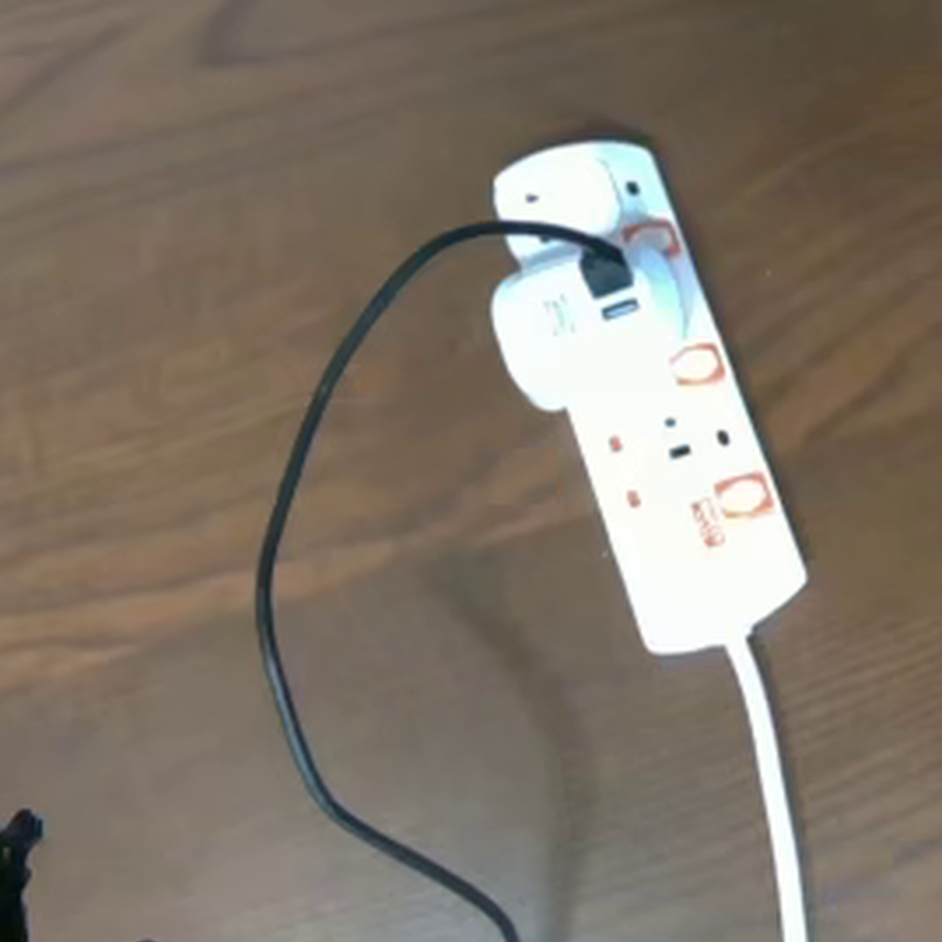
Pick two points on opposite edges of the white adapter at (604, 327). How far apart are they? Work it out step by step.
Actual size ≈ 20.7 cm
Edge pixels: (539, 152), (724, 644)
Size in the image = sqrt((724 - 539)^2 + (644 - 152)^2) = 526 px
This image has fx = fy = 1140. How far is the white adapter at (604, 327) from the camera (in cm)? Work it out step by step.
Distance = focal length * actual size / size in the image = 1140 * 20.7 / 526 = 44.9 cm
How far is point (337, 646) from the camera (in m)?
0.458
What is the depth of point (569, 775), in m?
0.438
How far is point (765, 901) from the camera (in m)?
0.420
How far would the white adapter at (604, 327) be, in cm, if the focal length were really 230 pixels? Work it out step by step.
Distance = focal length * actual size / size in the image = 230 * 20.7 / 526 = 9.1 cm
